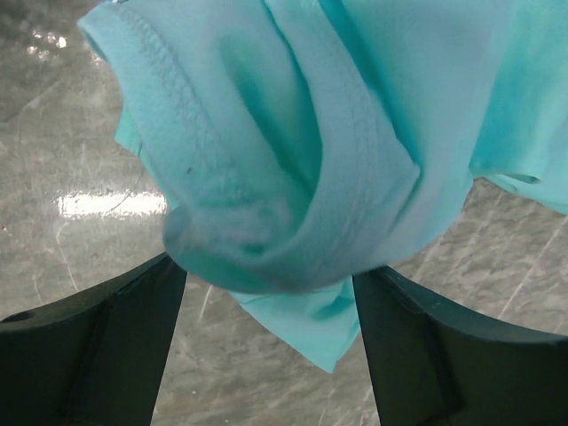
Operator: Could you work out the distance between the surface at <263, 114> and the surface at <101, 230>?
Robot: roughly 148 millimeters
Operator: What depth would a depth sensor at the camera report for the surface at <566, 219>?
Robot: roughly 287 millimeters
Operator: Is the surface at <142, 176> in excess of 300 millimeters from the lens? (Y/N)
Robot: N
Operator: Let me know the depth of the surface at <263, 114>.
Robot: roughly 123 millimeters
